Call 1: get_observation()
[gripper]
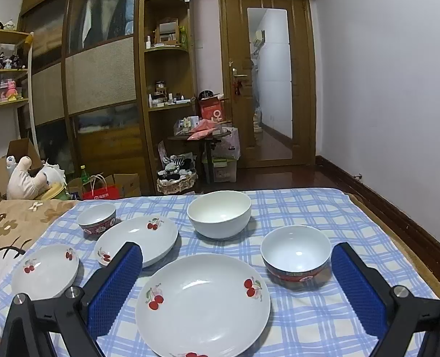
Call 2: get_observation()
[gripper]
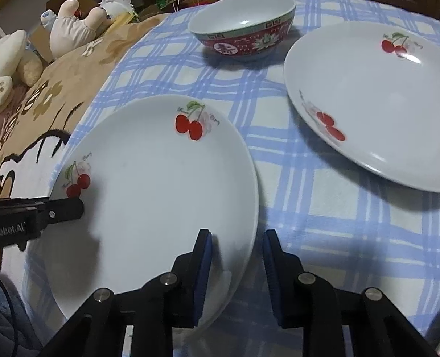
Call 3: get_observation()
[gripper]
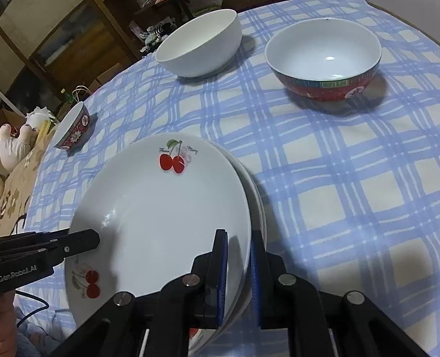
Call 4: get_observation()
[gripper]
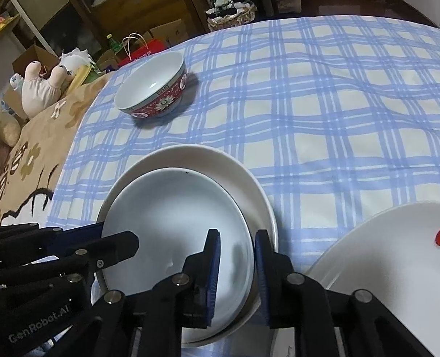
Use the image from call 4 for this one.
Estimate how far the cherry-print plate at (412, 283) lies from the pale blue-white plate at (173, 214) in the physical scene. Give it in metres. 0.18 m
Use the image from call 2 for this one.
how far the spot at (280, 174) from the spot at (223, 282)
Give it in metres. 0.07 m
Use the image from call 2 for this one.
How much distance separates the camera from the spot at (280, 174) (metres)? 0.14 m
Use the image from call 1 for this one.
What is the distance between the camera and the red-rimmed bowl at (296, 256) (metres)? 0.35 m
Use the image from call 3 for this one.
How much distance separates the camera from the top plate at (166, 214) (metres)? 0.19 m
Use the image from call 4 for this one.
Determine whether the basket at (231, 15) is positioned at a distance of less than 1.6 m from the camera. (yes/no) Yes
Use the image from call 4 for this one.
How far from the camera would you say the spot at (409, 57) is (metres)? 0.19 m
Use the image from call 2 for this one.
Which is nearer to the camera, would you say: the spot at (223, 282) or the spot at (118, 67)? The spot at (223, 282)
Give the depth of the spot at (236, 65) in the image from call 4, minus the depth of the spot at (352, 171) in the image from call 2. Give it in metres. 0.16 m
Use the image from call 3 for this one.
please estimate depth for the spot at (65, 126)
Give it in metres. 0.42 m
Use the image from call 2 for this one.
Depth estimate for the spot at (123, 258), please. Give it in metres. 0.15 m
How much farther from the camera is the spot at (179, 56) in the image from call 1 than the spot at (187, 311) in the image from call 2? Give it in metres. 1.48 m
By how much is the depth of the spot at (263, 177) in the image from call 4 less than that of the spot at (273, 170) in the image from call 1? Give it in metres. 2.00 m
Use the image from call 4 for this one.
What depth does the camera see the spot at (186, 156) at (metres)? 0.15 m
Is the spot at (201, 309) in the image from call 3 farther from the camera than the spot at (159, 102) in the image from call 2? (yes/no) No
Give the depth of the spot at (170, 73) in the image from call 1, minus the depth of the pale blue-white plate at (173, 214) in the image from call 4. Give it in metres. 1.44 m
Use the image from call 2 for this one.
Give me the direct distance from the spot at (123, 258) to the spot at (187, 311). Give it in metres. 0.10 m
